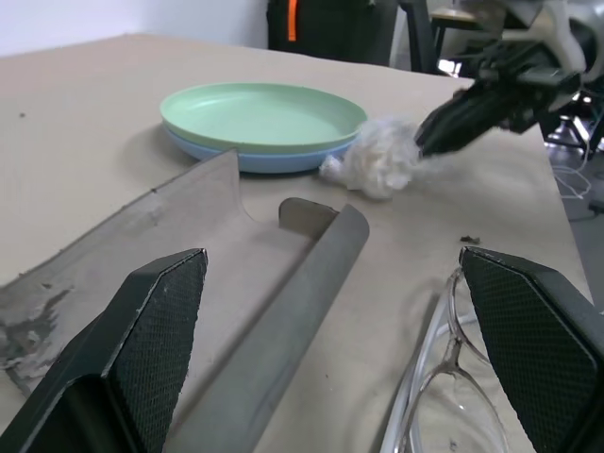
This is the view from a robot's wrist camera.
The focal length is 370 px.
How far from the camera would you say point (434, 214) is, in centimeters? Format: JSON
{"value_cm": 27.2}
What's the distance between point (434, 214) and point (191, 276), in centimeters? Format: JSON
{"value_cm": 22.0}
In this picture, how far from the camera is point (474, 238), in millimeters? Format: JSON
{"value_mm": 252}
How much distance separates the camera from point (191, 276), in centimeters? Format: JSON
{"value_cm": 9.1}
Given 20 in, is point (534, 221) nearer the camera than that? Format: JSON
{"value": true}
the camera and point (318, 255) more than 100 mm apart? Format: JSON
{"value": true}
